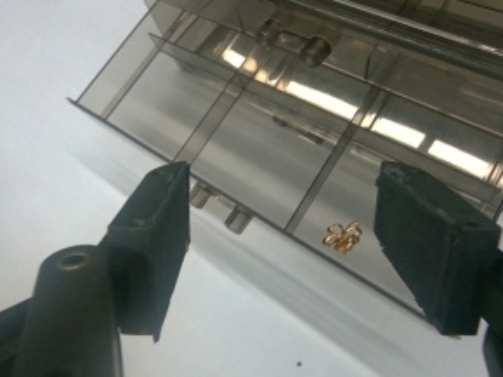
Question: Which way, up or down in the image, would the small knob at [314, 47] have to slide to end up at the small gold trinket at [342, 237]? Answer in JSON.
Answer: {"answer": "down"}

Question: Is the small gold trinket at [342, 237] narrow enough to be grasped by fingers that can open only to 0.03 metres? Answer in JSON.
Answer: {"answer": true}

